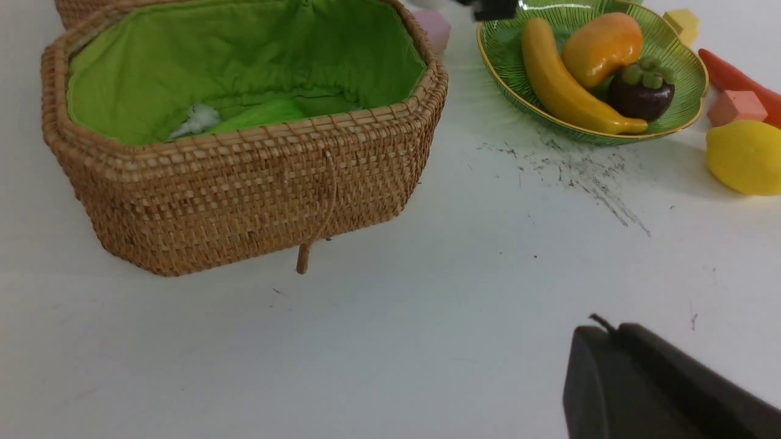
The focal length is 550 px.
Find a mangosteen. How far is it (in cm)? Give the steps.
Pixel: (641, 90)
Endpoints: (624, 116), (660, 63)
Size in the image = sqrt((660 - 624)^2 + (116 - 63)^2) = 64 px
Actual size: about 6.5 cm
Depth = focal length * actual size / size in the image = 550 * 6.5 / 64 = 55.9 cm
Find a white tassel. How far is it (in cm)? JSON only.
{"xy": [204, 116], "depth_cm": 44.8}
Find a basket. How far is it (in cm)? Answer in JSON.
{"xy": [202, 202], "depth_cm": 35.1}
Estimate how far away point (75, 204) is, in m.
0.436
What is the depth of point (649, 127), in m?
0.550
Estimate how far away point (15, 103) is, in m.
0.486
